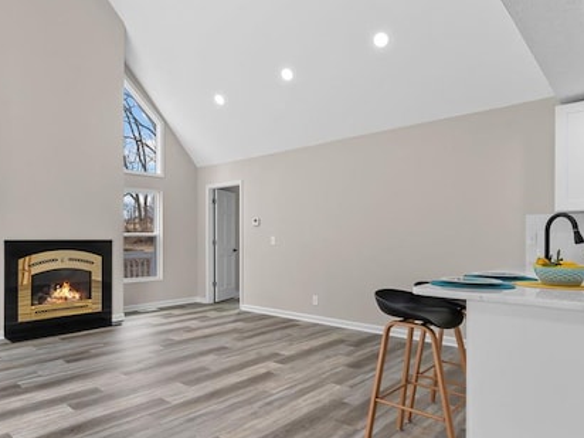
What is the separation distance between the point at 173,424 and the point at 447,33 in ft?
13.0

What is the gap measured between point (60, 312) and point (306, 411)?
354 cm

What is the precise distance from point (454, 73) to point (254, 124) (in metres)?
2.68

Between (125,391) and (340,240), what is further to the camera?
(340,240)

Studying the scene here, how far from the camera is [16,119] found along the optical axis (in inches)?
184

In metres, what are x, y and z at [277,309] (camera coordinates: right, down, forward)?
(-0.25, 1.33, 6.44)

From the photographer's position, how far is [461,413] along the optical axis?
3.19m

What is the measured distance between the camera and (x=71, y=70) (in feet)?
17.0

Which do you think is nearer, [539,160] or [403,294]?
[403,294]

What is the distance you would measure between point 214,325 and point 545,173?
395cm

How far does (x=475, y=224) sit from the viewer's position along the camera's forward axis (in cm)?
482

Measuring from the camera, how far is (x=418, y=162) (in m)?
5.20

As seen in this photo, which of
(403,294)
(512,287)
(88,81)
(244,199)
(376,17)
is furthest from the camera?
(244,199)

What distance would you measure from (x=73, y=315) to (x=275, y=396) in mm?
3192

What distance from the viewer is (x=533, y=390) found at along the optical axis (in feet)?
6.49

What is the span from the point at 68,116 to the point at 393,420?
4808 millimetres

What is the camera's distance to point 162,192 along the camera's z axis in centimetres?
697

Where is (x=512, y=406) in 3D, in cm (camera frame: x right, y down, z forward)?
(92, 80, 202)

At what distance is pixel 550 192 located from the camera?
441cm

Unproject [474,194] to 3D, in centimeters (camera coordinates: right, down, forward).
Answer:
(183, -25, 484)

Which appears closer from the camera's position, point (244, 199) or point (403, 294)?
point (403, 294)

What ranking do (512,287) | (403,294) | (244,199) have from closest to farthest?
(512,287) → (403,294) → (244,199)

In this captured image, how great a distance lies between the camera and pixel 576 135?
4.05 metres
